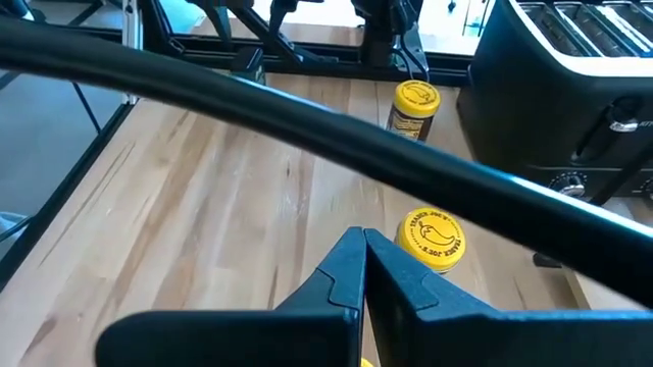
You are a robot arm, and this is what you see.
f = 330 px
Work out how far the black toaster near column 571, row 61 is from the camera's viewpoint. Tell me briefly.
Estimated at 30.1 centimeters.
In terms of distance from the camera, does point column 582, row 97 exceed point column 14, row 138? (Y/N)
N
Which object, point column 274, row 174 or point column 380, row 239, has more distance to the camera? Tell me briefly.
The more distant is point column 274, row 174.
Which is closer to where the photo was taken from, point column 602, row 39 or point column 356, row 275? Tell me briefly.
Point column 356, row 275 is in front.
